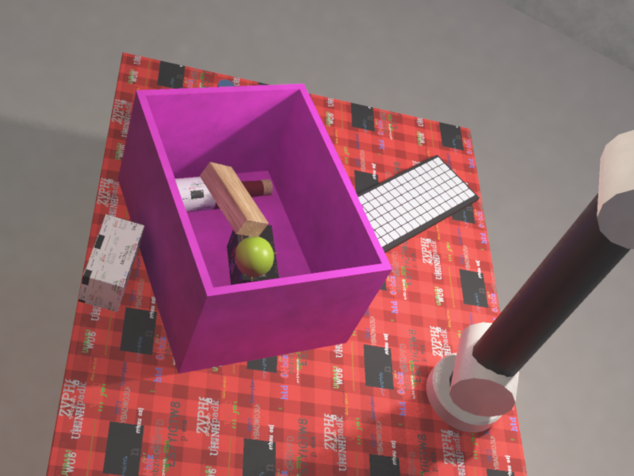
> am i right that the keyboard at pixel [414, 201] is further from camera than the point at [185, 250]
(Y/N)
Y.
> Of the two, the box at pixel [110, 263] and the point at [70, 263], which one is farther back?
It would be the point at [70, 263].
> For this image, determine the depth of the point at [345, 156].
1.85 meters, roughly.
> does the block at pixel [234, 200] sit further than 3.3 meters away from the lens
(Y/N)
N.
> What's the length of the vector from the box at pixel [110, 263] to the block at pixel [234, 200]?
That's roughly 0.22 meters.
